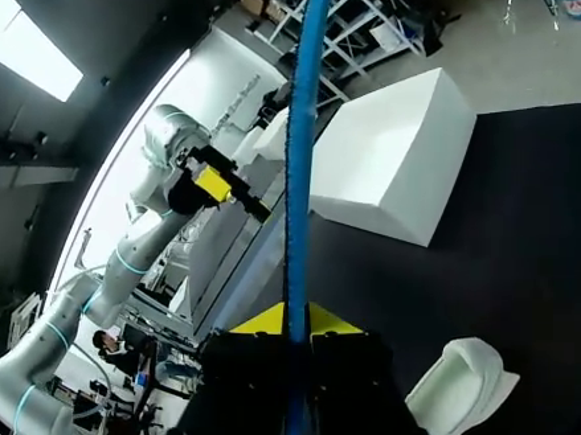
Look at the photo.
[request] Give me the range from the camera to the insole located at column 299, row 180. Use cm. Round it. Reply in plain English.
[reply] It's 9 cm away.
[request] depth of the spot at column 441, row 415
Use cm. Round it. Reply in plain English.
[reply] That's 21 cm.
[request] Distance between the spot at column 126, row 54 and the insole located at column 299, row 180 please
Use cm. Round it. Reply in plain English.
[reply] roughly 507 cm
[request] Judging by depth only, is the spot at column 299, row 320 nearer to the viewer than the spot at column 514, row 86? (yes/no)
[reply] yes
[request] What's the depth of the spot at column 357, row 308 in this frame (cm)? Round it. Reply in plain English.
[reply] Somewhere near 49 cm.
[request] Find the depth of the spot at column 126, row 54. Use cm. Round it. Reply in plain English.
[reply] Roughly 343 cm from the viewpoint.
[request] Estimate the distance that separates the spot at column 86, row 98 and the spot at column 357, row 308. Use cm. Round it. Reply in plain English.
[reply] Around 477 cm, point to point.
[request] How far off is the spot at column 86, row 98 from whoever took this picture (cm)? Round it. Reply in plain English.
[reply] Roughly 322 cm.
